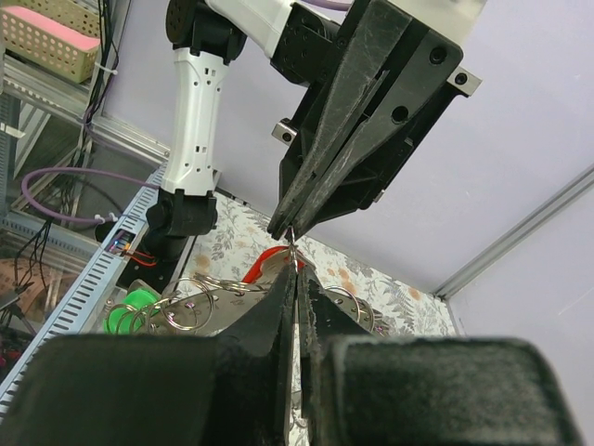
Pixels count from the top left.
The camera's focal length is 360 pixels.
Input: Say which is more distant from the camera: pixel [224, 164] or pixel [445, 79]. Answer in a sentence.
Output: Of pixel [224, 164] and pixel [445, 79], the one sitting further away is pixel [224, 164].
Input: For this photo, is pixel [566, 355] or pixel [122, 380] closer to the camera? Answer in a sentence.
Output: Of pixel [122, 380] and pixel [566, 355], the one nearer the lens is pixel [122, 380].
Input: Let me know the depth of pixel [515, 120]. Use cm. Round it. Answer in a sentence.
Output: Pixel [515, 120] sits 76 centimeters from the camera.
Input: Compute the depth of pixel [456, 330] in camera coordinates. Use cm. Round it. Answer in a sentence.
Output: Judging by eye, pixel [456, 330] is 95 centimeters from the camera.
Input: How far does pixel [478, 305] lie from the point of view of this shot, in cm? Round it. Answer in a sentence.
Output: The distance from the camera to pixel [478, 305] is 96 centimeters.
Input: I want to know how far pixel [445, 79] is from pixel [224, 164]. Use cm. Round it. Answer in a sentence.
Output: A straight line from pixel [445, 79] to pixel [224, 164] would be 72 centimeters long.
